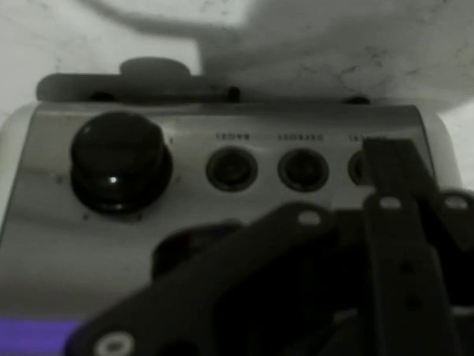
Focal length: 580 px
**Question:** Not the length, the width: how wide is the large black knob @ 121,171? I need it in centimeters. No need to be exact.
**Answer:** That'd be about 3cm.

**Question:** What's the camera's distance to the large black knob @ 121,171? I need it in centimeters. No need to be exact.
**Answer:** Around 17cm.

